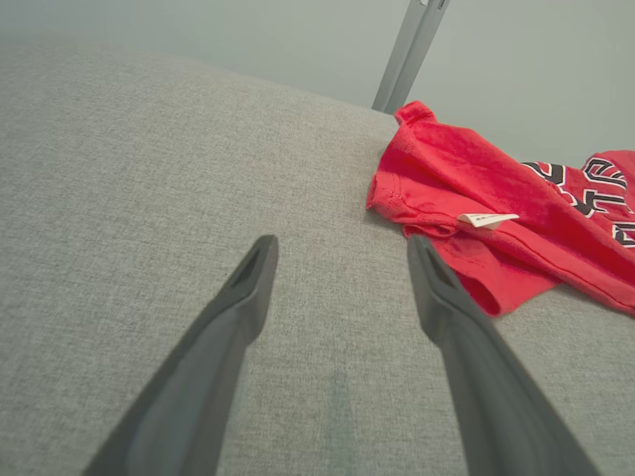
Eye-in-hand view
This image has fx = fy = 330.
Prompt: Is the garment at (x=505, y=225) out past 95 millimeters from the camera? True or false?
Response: true

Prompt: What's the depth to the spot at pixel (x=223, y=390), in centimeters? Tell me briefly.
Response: The distance between the lens and the spot at pixel (x=223, y=390) is 7.0 centimeters.

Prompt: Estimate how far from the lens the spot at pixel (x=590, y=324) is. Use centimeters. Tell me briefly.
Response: The distance between the lens and the spot at pixel (x=590, y=324) is 20.7 centimeters.

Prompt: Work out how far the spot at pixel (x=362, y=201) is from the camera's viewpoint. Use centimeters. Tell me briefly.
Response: From where the picture was taken, the spot at pixel (x=362, y=201) is about 23.6 centimeters away.

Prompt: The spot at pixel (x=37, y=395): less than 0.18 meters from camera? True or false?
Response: true

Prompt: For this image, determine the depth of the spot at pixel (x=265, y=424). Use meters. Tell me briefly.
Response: The spot at pixel (x=265, y=424) has a depth from the camera of 0.133 meters.

